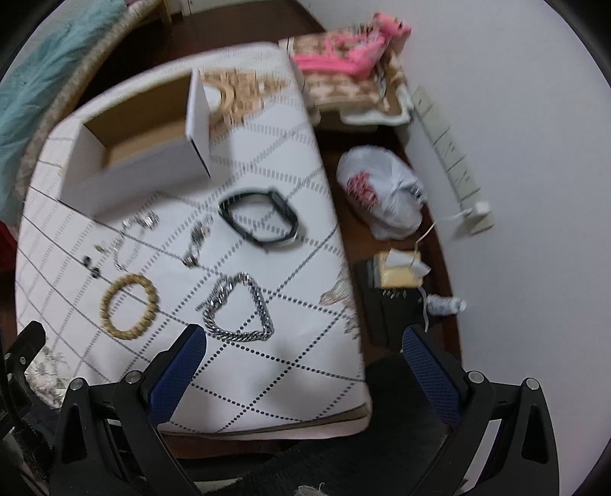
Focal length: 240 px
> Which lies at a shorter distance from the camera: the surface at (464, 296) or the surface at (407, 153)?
the surface at (464, 296)
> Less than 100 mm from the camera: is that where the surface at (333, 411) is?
no
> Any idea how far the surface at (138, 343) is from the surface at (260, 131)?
approx. 274 mm
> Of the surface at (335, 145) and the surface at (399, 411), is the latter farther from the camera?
no
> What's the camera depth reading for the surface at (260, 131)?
approx. 245 mm
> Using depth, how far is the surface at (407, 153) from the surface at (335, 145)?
approx. 246 mm
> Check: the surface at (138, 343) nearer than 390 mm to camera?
yes
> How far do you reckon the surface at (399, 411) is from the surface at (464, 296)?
approx. 491 mm
